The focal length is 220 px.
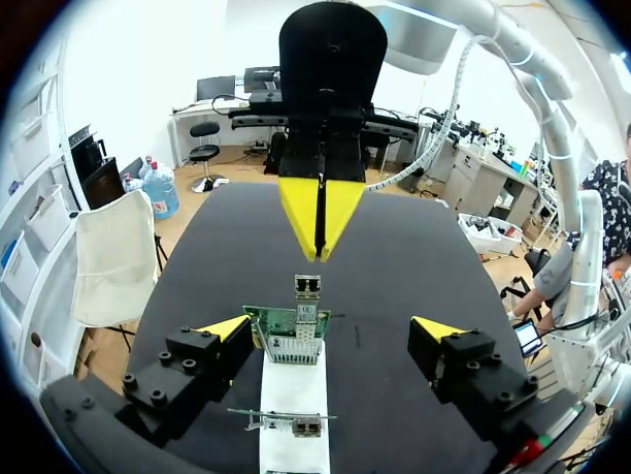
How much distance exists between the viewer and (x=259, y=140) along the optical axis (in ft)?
9.10

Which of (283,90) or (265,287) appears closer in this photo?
(283,90)

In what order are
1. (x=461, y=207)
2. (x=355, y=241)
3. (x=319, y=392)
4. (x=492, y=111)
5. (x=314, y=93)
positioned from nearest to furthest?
1. (x=314, y=93)
2. (x=319, y=392)
3. (x=355, y=241)
4. (x=461, y=207)
5. (x=492, y=111)

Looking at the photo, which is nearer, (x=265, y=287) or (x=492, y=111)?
(x=265, y=287)

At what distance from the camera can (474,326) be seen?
28.5cm

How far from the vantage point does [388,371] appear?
24.3 centimetres

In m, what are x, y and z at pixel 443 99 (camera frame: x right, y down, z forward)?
(1.632, -1.810, 2.039)

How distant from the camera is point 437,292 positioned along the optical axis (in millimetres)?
345

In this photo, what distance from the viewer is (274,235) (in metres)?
0.42

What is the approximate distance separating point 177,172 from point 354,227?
8.743ft

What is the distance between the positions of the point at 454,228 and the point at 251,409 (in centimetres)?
59.6

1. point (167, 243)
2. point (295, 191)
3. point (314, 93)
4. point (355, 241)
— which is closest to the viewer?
point (295, 191)

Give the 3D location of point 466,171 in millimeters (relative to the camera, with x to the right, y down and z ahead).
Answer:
(1312, -581, 1504)

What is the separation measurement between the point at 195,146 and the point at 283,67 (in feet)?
10.28

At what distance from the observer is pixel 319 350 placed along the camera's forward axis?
0.652ft

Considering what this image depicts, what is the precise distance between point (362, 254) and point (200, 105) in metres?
2.77

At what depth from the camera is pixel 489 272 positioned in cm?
145.3

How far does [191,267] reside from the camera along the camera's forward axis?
1.130ft

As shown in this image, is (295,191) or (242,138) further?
(242,138)

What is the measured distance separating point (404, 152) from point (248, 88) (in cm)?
215.7

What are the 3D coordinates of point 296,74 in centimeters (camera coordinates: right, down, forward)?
(-1.5, -11.2, 12.0)

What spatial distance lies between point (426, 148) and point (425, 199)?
2.08 metres

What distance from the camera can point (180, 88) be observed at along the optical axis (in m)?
1.83
